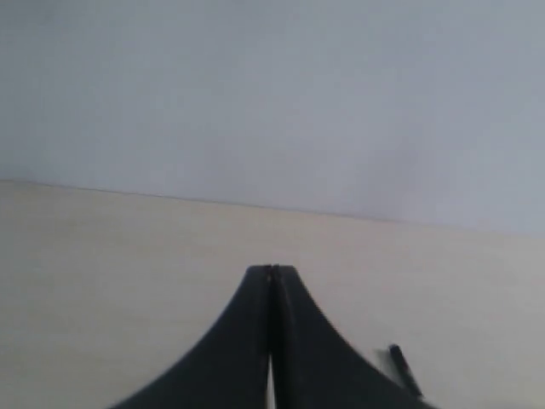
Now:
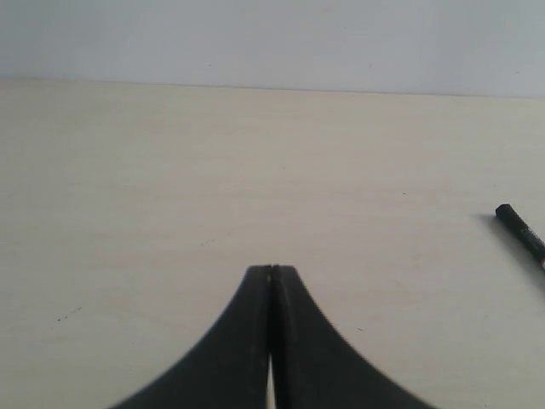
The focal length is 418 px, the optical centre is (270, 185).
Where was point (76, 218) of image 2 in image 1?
[85, 342]
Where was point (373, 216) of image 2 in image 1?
hidden
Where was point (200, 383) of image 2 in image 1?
on the gripper
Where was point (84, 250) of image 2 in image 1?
[92, 374]
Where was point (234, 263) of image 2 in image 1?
hidden
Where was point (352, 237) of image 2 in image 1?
hidden
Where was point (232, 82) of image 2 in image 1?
[212, 203]
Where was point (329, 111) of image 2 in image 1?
[287, 239]
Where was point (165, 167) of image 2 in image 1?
[154, 293]
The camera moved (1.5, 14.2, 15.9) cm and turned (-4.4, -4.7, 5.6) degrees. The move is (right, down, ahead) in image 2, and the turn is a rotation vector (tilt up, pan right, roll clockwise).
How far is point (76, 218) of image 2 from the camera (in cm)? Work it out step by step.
In image 1: (85, 342)
Lens distortion: small
Without the rotation = (85, 342) rotated by (4.4, 4.7, -5.6) degrees = (142, 317)
Shift in y = 317 − 218 = 99 px
Pixels from centre = 317 − 185 = 132 px
Depth = (focal length × move down − pixels from centre × move ahead) / shift = (418 × 14.2 − 132 × 15.9) / 99 = (5935.6 − 2098.8) / 99 = 3836.8 / 99 = 38.8 cm
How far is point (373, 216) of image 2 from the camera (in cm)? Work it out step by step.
In image 1: hidden, so can't triangulate
Depth ≈ 41.6 cm
